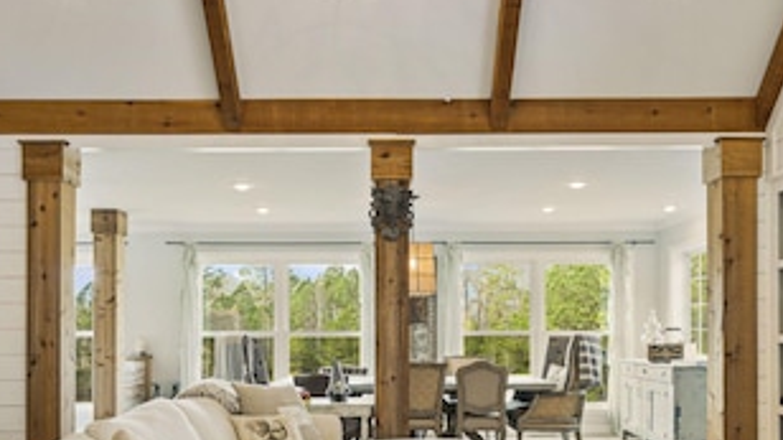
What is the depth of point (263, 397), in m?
4.461
